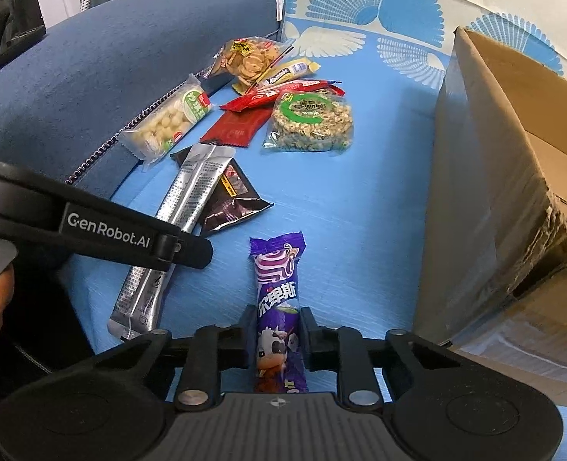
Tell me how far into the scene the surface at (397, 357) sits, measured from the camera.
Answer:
The surface at (397, 357) sits about 2.8 in away.
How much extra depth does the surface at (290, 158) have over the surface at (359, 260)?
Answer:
Depth difference is 2.7 in.
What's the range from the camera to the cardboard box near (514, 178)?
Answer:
It's about 3.1 in away.
